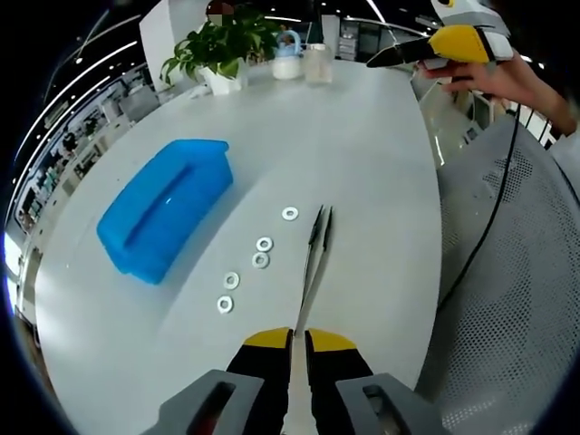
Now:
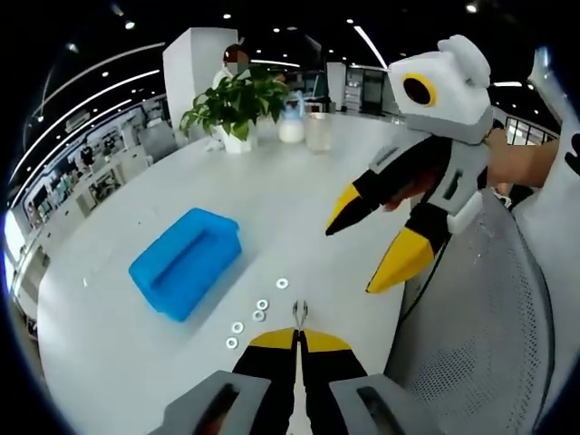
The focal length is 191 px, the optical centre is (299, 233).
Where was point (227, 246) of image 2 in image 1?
[214, 175]
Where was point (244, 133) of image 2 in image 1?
[232, 71]
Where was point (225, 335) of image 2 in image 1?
[215, 293]
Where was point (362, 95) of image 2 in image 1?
[358, 46]
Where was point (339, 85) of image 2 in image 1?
[332, 37]
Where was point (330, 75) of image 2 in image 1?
[324, 25]
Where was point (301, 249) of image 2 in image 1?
[310, 173]
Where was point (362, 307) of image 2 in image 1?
[398, 243]
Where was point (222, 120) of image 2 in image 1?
[207, 63]
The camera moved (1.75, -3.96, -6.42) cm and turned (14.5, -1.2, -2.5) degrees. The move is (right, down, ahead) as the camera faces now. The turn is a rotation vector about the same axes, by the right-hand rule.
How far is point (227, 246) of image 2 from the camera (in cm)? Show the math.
Match in image 1: (214, 175)
Lens distortion: too large to triangulate
Depth: about 26.1 cm
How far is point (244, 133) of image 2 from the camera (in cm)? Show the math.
Match in image 1: (232, 71)
Lens distortion: too large to triangulate
Depth: about 55.7 cm
